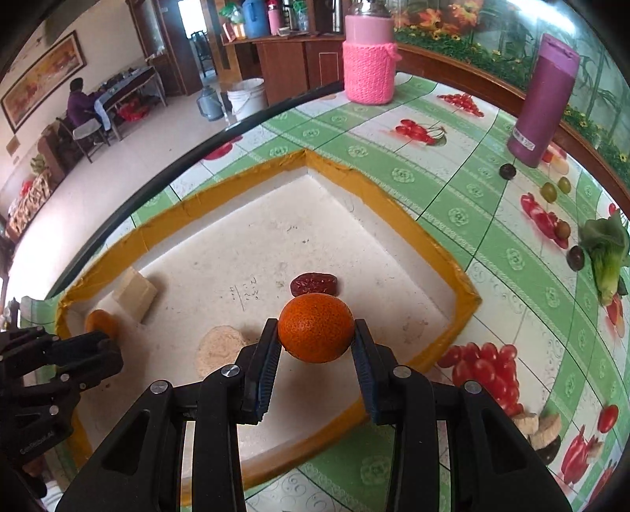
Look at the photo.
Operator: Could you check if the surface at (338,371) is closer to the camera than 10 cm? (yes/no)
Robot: No.
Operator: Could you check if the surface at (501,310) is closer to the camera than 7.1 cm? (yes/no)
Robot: No.
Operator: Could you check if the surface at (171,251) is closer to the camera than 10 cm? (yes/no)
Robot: No.
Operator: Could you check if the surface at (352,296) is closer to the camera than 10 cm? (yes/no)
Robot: No.
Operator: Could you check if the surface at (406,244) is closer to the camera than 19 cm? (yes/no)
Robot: Yes.
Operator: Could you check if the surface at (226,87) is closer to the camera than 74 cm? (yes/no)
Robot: No.
